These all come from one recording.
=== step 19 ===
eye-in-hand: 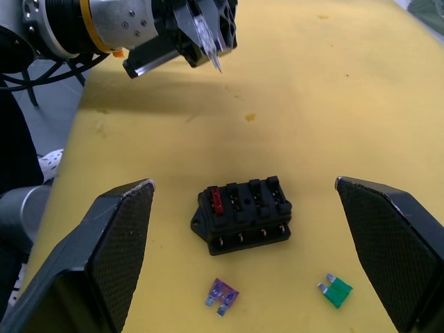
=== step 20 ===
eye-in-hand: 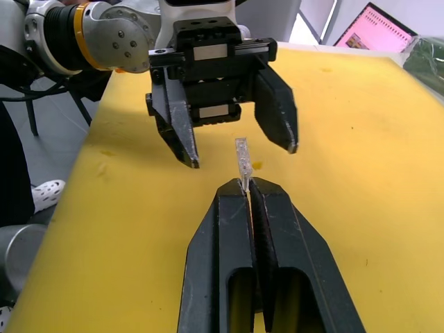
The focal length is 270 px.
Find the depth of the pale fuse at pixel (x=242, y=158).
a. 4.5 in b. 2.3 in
a
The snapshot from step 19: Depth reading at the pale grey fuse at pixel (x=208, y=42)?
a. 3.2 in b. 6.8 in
b
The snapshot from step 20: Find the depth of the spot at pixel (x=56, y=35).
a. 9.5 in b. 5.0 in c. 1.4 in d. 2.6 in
a
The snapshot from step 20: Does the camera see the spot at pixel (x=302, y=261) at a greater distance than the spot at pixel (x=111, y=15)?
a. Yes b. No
b
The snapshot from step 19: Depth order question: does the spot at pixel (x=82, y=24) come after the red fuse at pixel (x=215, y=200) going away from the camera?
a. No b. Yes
b
